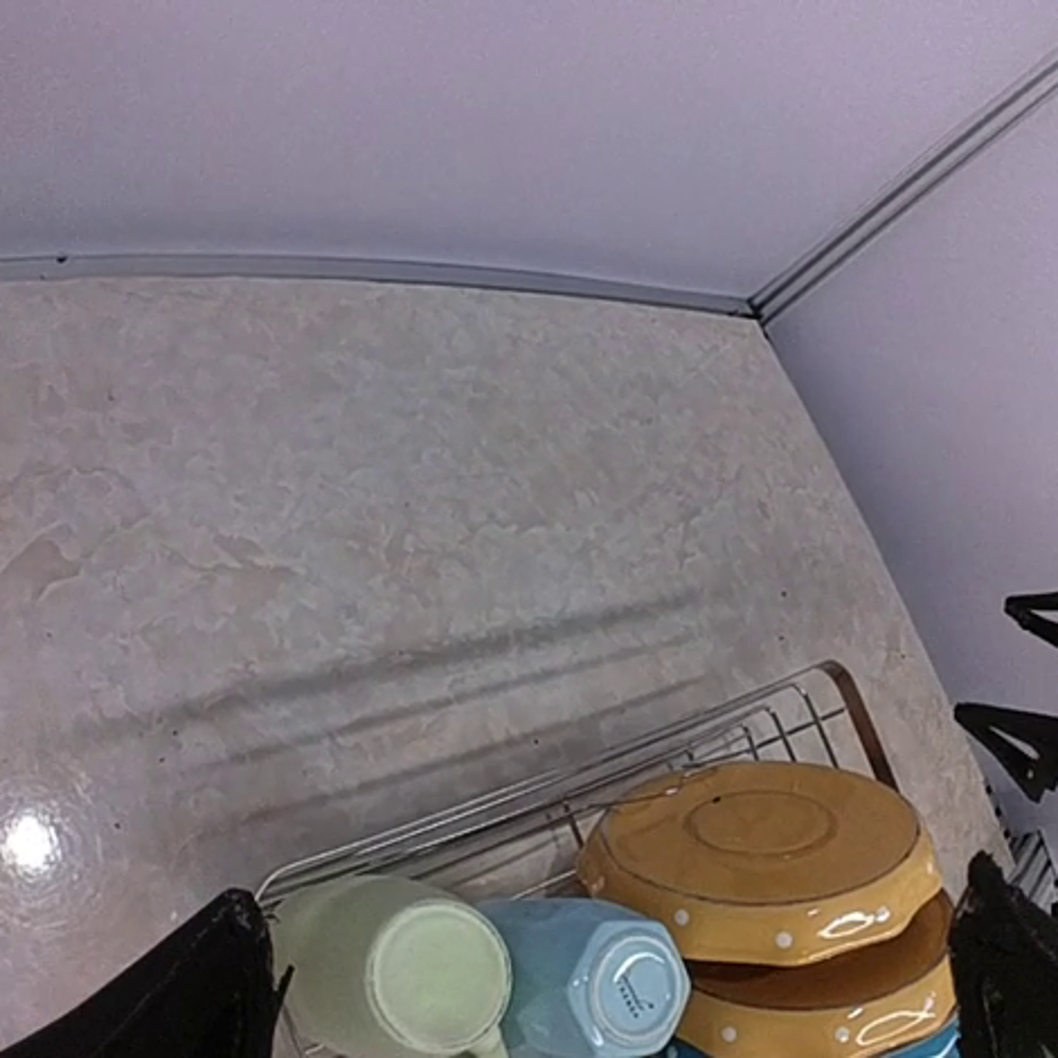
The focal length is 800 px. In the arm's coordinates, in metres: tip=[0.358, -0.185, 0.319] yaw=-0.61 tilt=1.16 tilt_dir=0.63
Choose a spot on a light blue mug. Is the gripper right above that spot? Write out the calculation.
Light blue mug: pixel (599, 973)
Spot straight below the gripper: (210, 966)
Gap right in the image ~ 0.123 m
Gap up in the image ~ 0.007 m
Image right, in the arm's axes = (cos(yaw), sin(yaw)) = (cos(-0.61), sin(-0.61)) = (0.820, -0.573)
Image up, in the arm's axes = (-sin(yaw), cos(yaw)) = (0.573, 0.820)
Move = gap right * image right + gap up * image up = 0.123 * (0.820, -0.573) + 0.007 * (0.573, 0.820) = (0.105, -0.065) m
Target = tip + move = (0.358, -0.185) + (0.105, -0.065) = (0.463, -0.250) m
Distance to move = sqrt(0.105**2 + (-0.065)**2) = 0.123 m
Lined up (within 0.02 m)? 0.123 >= 0.02, so no
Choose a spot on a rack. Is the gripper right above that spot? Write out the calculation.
Rack: pixel (509, 843)
Spot straight below the gripper: (210, 966)
Gap right in the image ~ 0.158 m
Gap up in the image ~ 0.090 m
Image right, in the arm's axes = (cos(yaw), sin(yaw)) = (cos(-0.61), sin(-0.61)) = (0.820, -0.573)
Image up, in the arm's axes = (-sin(yaw), cos(yaw)) = (0.573, 0.820)
Move = gap right * image right + gap up * image up = 0.158 * (0.820, -0.573) + 0.090 * (0.573, 0.820) = (0.181, -0.017) m
Target = tip + move = (0.358, -0.185) + (0.181, -0.017) = (0.539, -0.202) m
Distance to move = sqrt(0.181**2 + (-0.017)**2) = 0.182 m
Lined up (within 0.02 m)? 0.182 >= 0.02, so no
